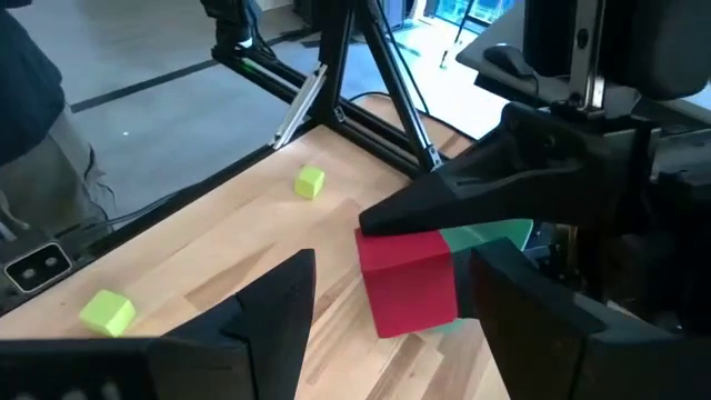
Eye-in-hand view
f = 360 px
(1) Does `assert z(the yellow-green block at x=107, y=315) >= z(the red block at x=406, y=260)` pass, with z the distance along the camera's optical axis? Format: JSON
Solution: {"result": "yes"}
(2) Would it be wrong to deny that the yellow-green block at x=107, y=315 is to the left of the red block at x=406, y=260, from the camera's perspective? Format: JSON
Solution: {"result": "yes"}
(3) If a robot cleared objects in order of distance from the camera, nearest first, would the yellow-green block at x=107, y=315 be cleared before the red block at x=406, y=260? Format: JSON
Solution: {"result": "no"}
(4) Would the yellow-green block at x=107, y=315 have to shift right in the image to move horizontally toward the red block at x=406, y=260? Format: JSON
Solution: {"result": "yes"}
